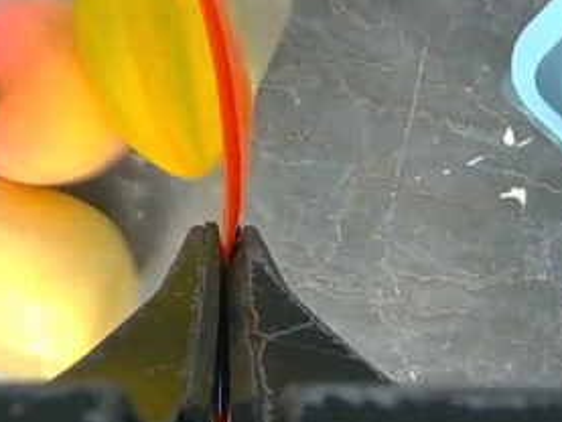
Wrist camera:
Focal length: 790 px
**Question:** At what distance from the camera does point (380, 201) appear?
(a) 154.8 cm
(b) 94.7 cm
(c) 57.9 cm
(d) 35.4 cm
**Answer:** (d) 35.4 cm

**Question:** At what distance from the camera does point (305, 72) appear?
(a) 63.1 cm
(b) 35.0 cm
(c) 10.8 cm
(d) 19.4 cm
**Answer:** (b) 35.0 cm

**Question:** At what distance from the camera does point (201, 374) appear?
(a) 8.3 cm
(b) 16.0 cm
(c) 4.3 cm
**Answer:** (a) 8.3 cm

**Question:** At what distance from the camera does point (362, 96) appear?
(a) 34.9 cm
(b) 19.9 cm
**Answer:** (a) 34.9 cm

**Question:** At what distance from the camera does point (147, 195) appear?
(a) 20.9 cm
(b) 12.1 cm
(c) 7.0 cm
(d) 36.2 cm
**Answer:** (d) 36.2 cm

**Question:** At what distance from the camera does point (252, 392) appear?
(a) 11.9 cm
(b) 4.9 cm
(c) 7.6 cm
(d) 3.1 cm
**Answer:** (c) 7.6 cm

